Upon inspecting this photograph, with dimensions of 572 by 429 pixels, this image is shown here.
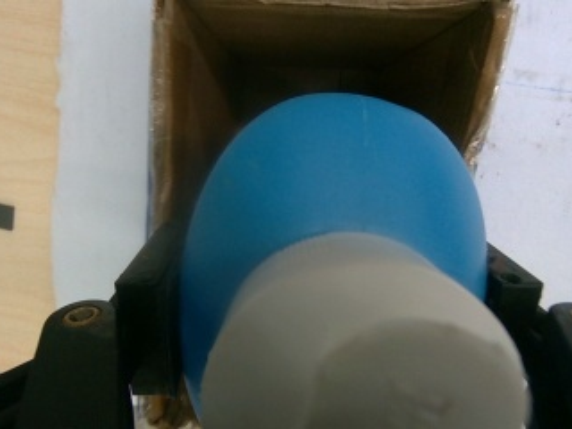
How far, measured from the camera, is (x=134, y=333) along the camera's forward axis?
0.279ft

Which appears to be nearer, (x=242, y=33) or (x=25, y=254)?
(x=242, y=33)

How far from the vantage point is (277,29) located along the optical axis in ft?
0.505

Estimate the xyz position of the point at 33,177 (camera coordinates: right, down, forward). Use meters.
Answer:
(-0.207, -0.030, 0.307)

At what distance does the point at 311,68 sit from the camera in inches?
10.23

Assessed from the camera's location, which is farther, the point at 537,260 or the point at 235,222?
the point at 537,260

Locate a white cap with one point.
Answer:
(336, 269)

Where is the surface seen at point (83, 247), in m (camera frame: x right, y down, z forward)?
(-0.164, 0.027, 0.306)

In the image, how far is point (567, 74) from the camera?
0.878ft

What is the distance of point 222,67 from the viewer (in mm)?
196

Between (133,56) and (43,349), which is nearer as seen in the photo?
(43,349)

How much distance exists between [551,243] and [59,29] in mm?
399

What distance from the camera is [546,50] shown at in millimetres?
265

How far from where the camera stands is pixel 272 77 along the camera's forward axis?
0.269 metres

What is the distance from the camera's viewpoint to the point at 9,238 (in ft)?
1.045

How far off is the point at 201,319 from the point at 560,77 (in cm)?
29.7

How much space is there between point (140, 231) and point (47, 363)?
0.246 m

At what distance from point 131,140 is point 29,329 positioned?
20.1 centimetres
